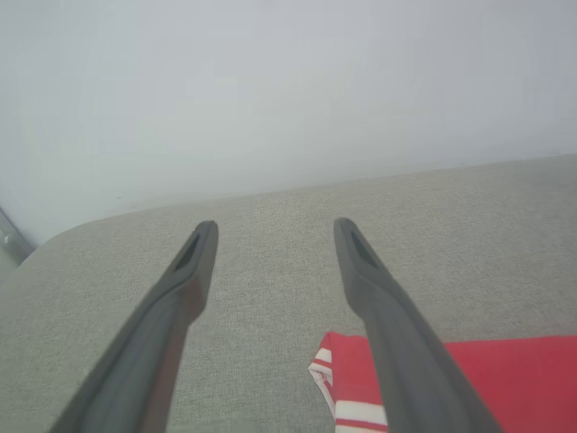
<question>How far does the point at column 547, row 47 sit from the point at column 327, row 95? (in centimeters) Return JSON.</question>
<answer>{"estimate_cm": 42.7}</answer>
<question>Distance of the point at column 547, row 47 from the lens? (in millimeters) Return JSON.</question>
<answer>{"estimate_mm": 515}</answer>
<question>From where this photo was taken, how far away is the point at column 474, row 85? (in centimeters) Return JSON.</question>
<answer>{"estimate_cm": 55.0}</answer>
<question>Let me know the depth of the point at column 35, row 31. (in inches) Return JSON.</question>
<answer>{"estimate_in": 18.2}</answer>
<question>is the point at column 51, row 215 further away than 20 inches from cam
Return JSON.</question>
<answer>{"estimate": true}</answer>
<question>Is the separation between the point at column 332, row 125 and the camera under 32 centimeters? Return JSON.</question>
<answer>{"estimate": false}</answer>
